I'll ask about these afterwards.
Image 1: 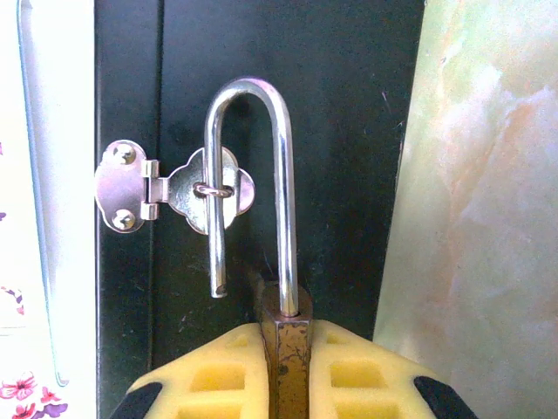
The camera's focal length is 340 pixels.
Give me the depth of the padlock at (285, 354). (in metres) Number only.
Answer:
0.078
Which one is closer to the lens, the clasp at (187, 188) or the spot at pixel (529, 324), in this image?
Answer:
spot at pixel (529, 324)
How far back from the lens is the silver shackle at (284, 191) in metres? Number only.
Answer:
0.079
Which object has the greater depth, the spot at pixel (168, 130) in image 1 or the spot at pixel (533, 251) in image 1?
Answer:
spot at pixel (168, 130) in image 1
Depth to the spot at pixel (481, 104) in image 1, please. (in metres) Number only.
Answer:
0.075
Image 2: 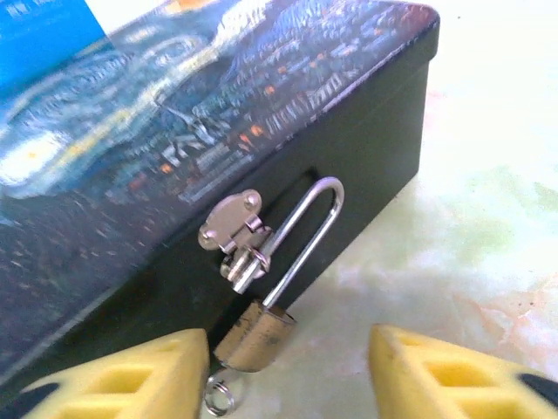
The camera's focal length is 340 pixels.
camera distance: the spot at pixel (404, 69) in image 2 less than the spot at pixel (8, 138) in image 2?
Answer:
yes
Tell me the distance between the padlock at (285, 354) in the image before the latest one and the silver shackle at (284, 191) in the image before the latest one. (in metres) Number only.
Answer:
0.037
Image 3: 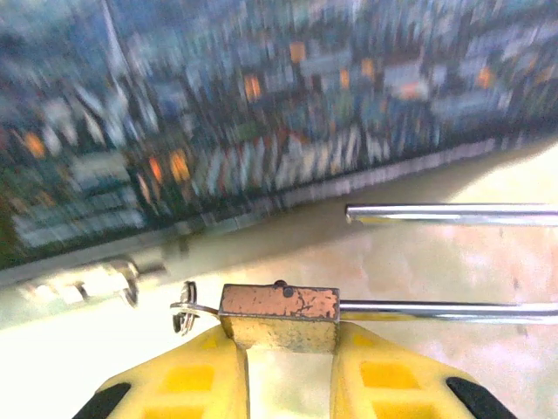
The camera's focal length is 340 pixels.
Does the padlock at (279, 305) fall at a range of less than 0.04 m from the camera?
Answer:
no
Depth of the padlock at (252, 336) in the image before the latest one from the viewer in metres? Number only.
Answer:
0.128
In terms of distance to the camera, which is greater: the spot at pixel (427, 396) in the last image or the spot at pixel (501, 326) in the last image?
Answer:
spot at pixel (501, 326) in the last image
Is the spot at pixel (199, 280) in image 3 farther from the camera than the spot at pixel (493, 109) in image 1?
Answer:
yes
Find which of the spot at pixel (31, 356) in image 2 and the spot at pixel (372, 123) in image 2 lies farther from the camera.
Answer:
spot at pixel (372, 123) in image 2
